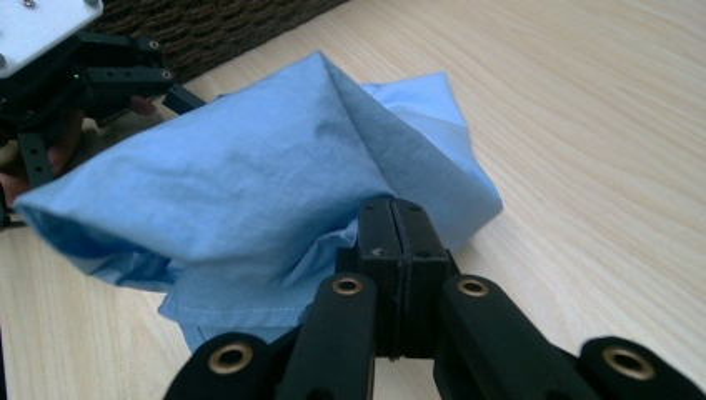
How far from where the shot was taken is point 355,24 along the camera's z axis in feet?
1.100

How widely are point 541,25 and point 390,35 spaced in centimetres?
12.9

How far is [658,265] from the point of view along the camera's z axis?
191 millimetres

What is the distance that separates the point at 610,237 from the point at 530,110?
0.103 m

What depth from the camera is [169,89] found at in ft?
0.802

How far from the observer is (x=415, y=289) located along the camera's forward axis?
77 mm

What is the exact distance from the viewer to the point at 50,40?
164mm

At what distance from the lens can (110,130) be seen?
0.290 m

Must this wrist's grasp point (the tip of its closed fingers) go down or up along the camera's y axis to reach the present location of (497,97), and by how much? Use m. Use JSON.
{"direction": "up", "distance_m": 0.083}

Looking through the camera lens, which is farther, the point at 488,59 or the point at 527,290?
the point at 488,59

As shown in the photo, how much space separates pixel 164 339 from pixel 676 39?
418 mm

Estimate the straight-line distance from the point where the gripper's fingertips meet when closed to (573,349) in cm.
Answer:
13.4

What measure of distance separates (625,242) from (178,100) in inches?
11.49

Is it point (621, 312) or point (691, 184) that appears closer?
point (621, 312)

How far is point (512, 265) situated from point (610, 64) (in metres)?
0.193

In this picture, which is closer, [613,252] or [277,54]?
[613,252]

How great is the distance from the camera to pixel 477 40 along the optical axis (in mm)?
305

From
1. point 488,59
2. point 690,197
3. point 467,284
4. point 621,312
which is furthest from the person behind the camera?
point 488,59

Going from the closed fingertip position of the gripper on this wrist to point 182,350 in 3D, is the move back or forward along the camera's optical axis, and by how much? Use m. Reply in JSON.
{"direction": "forward", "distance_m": 0.081}

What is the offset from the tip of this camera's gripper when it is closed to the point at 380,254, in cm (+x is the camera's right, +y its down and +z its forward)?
(-0.3, 0.5, -3.2)

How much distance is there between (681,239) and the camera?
0.197 metres

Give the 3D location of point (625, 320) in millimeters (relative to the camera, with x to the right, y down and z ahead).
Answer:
(135, 60, 178)

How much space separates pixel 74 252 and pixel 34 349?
0.119 metres

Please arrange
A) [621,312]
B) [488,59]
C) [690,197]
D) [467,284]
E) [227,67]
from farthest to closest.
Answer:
[227,67], [488,59], [690,197], [621,312], [467,284]

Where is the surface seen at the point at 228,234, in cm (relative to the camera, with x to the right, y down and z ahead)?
(-3.4, 0.9, 10.0)

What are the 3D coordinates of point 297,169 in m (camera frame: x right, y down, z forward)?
(-0.016, -0.009, 0.106)

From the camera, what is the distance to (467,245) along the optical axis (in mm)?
208
